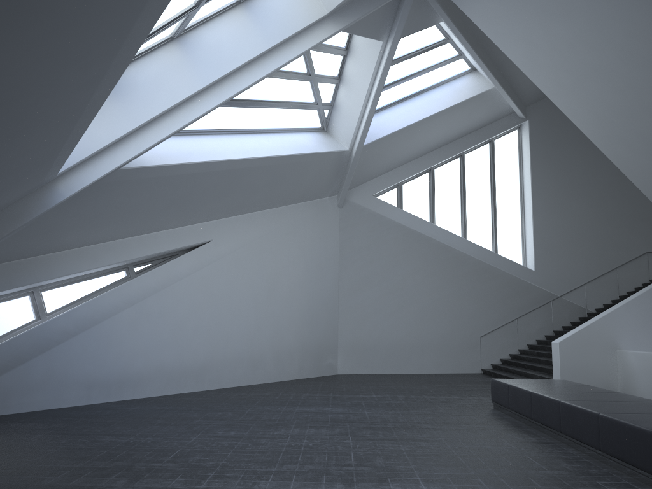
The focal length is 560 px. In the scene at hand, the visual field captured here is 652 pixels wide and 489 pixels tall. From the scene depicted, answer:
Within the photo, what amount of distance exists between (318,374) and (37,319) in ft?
29.5

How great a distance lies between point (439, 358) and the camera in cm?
1952

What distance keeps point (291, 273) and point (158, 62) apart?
7.96 metres

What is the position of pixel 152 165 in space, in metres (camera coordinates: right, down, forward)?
(-3.46, -1.57, 11.27)

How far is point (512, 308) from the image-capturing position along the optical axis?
20530 mm

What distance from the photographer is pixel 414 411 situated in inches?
418

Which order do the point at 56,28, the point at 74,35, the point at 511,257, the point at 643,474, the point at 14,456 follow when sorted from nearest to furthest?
the point at 56,28 < the point at 74,35 < the point at 643,474 < the point at 14,456 < the point at 511,257

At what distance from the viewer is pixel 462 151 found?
68.5 ft

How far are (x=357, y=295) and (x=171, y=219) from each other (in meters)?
7.93

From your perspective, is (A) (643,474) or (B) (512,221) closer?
(A) (643,474)

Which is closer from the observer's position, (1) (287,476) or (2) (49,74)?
(2) (49,74)

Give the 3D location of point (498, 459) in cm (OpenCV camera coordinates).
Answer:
(207, 258, 677)

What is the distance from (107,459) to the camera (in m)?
6.49

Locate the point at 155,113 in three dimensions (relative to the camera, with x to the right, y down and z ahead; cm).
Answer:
(-307, -236, 1014)

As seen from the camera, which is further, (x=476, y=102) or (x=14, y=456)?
(x=476, y=102)

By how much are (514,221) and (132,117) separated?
1596 cm

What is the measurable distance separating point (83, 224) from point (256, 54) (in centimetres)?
473

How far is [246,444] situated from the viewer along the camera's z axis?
24.4 feet

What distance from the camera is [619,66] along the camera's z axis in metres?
10.8

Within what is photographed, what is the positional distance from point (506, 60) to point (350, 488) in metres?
16.6

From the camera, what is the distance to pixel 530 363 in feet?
57.1

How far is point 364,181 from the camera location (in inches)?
770

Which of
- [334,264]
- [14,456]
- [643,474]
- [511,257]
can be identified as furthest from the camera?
[511,257]
